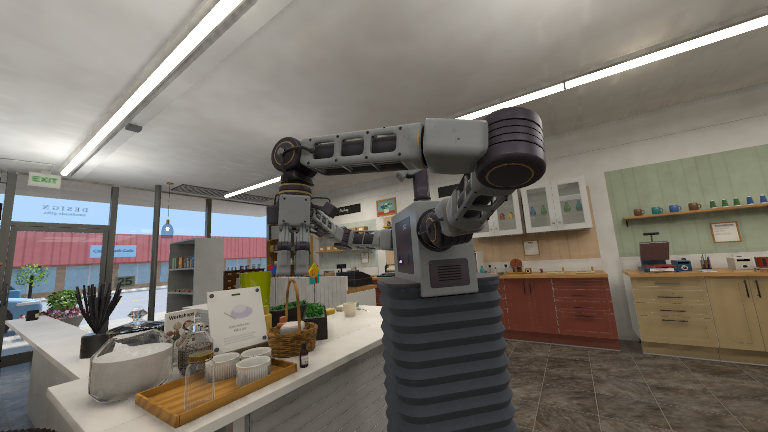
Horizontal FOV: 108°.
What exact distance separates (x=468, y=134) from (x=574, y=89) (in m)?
3.589

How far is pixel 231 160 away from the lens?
15.023ft

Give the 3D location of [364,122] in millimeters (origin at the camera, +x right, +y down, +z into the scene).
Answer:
(-250, -1199, 3578)

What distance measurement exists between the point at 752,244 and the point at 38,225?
9976 millimetres

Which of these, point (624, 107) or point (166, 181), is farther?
point (166, 181)

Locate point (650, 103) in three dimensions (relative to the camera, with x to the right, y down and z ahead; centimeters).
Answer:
(339.1, -143.1, 354.9)

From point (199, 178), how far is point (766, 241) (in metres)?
8.219

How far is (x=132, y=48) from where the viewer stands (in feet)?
7.105

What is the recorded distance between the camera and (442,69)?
2.641 metres

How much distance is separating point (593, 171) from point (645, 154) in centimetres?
58.7

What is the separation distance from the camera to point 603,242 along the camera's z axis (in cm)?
390.3

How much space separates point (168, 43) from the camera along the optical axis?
2106 mm

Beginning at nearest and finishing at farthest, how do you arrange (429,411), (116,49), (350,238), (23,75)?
(429,411), (350,238), (116,49), (23,75)

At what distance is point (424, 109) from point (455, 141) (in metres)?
3.165

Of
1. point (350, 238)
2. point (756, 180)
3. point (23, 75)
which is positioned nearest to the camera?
point (350, 238)

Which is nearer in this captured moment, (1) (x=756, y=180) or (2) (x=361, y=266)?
(1) (x=756, y=180)

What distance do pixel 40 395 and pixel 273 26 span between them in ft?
12.018

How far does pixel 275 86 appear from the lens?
8.986 feet

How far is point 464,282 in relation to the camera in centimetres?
85.5

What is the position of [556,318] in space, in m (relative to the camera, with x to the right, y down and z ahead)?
(2.254, 1.339, 3.644)

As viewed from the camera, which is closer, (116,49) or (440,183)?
(116,49)

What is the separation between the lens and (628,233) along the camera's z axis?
3.763 meters

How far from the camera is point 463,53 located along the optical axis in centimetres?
244.6
